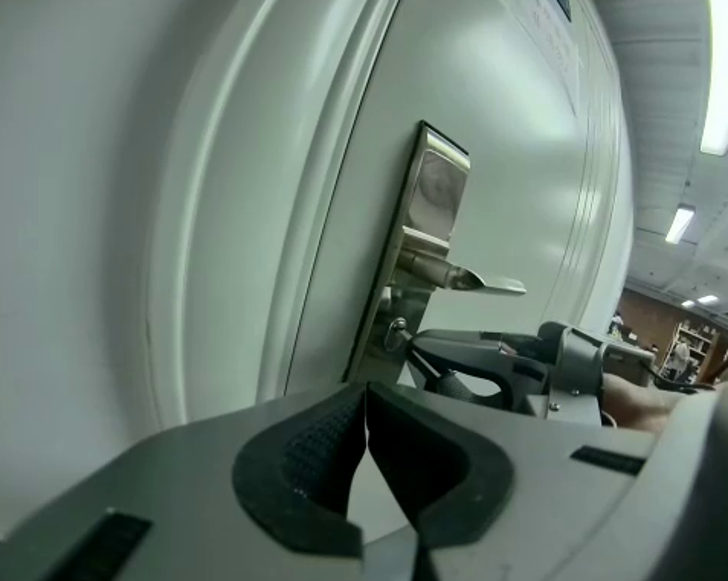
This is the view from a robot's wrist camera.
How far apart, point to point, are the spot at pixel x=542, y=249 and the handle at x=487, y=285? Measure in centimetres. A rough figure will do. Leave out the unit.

30

